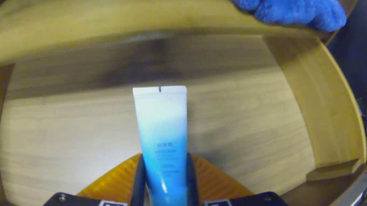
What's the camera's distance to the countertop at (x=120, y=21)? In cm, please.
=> 12.2 cm.
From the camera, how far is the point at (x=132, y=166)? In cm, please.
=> 11.7 cm.
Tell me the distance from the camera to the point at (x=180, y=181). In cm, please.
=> 12.1 cm.
